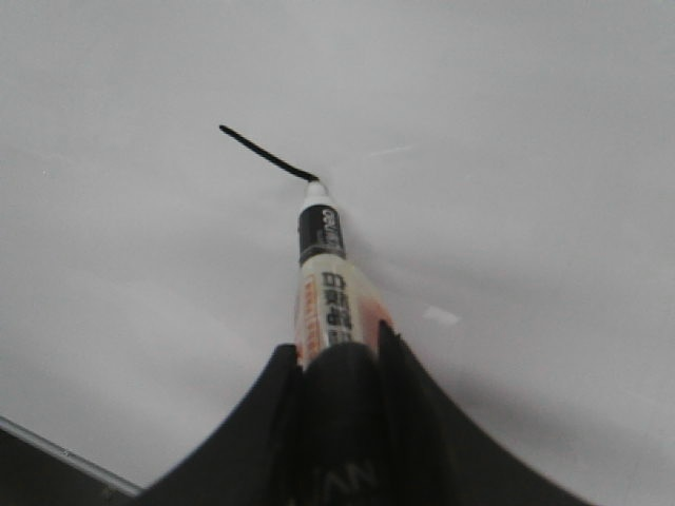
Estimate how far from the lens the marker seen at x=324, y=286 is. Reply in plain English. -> Approximately 0.146 m.
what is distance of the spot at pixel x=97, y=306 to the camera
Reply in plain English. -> It's about 0.292 m away.
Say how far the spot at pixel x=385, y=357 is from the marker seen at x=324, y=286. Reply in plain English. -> ~0.046 m
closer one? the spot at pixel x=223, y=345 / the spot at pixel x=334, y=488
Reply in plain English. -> The spot at pixel x=334, y=488 is closest.
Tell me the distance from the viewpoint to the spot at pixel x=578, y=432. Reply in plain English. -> About 0.207 m from the camera.
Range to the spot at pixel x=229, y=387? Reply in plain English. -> Roughly 0.268 m from the viewpoint.
